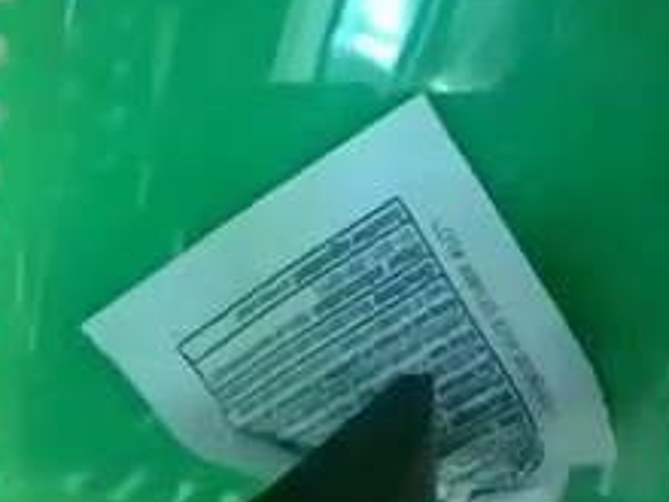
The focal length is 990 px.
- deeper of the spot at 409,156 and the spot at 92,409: spot at 92,409
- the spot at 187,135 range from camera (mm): 117
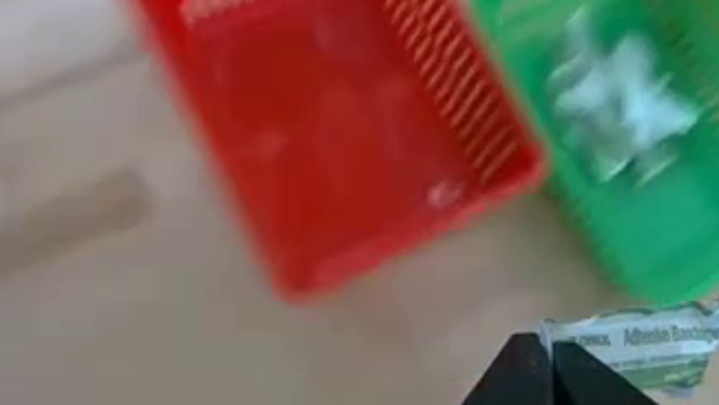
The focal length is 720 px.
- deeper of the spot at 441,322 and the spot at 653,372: spot at 441,322
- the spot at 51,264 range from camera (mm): 316
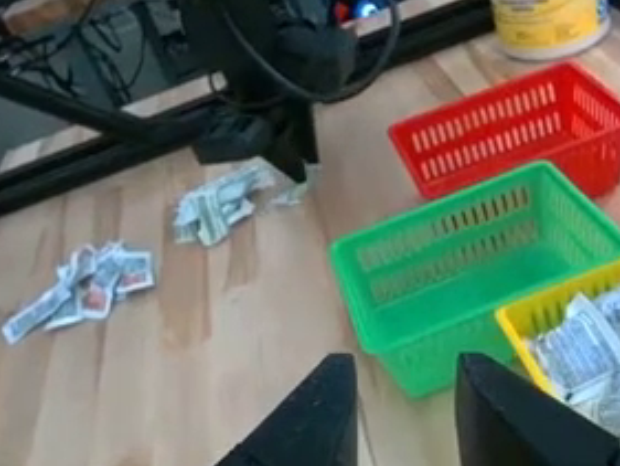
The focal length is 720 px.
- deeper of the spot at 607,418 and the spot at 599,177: spot at 599,177
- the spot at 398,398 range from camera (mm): 415
